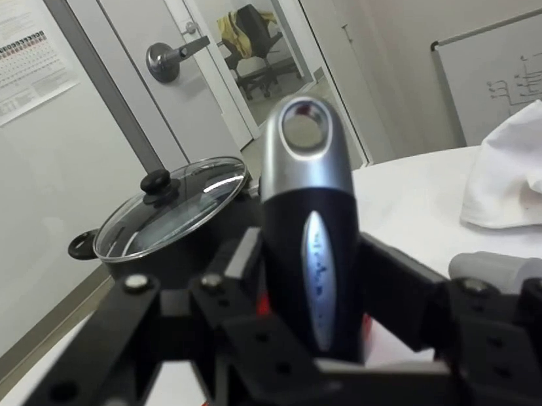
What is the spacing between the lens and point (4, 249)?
7.281ft

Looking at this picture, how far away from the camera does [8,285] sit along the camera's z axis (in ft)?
7.327

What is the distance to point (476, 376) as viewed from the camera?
8.9cm

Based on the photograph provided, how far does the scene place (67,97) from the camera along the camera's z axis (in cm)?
249.6

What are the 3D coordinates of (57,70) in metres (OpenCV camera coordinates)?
(-1.142, -0.712, 2.455)

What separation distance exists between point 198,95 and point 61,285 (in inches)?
66.84

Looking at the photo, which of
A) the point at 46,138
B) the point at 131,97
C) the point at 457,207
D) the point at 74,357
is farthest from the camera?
the point at 46,138

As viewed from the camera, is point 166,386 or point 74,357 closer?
point 74,357

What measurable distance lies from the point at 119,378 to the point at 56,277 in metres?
2.615

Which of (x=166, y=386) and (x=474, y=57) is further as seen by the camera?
(x=474, y=57)

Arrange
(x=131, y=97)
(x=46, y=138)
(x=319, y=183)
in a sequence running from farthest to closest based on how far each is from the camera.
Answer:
(x=46, y=138)
(x=131, y=97)
(x=319, y=183)

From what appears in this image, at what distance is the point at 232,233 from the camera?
629 mm

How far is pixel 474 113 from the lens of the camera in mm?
1954

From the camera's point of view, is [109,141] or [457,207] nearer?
[457,207]

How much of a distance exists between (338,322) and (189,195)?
0.590 meters

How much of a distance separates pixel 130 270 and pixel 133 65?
2.103 feet

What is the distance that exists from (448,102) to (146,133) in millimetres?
1337

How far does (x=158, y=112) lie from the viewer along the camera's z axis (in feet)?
3.740

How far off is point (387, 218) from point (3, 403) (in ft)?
2.015

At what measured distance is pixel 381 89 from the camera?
2082 millimetres

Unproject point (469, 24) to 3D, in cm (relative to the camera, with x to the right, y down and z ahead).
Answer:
(69.5, -63.3, 179.7)

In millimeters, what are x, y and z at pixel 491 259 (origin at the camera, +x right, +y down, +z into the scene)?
(181, 47, 425)

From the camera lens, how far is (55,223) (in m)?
2.430
